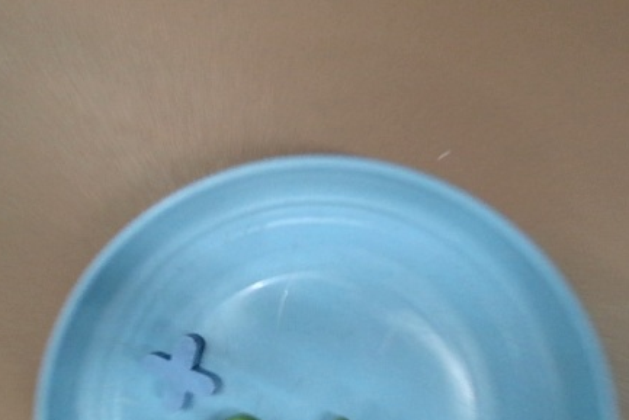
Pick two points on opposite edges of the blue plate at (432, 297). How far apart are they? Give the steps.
Real size ≈ 19.9 cm
Edges: (38, 386), (612, 386)
Apparent size = 612 - 38 = 574 px
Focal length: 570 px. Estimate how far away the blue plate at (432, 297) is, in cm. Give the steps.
Distance = focal length * real size / apparent size = 570 * 19.9 / 574 = 19.8 cm
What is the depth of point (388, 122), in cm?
20.9
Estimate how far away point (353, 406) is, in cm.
21.2
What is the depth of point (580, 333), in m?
0.188
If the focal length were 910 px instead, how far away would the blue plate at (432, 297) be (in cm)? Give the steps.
Distance = focal length * real size / apparent size = 910 * 19.9 / 574 = 31.5 cm
